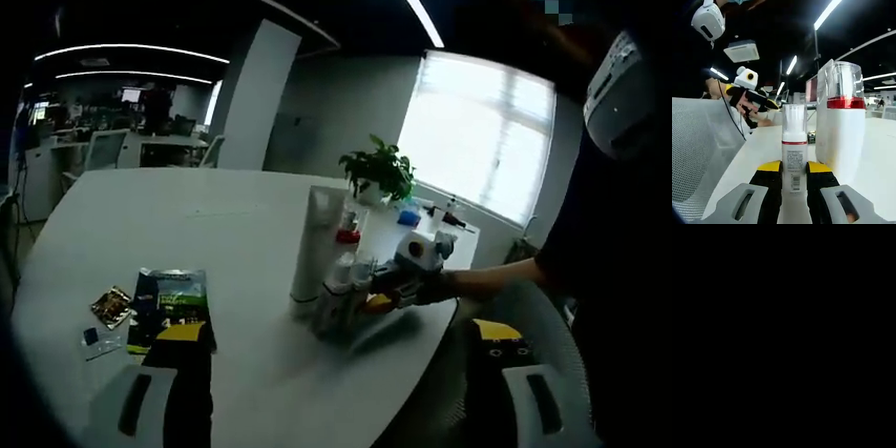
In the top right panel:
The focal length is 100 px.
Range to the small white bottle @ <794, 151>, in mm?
About 95 mm from the camera.
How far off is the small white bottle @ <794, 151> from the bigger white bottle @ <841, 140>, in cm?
I'd say 4.8 cm.
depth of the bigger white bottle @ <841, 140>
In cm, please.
It's 7.8 cm away.
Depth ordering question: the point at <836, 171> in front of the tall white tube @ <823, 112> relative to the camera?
Yes.
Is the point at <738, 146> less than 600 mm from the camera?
Yes.
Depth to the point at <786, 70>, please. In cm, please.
The camera is 459.3 cm from the point at <786, 70>.
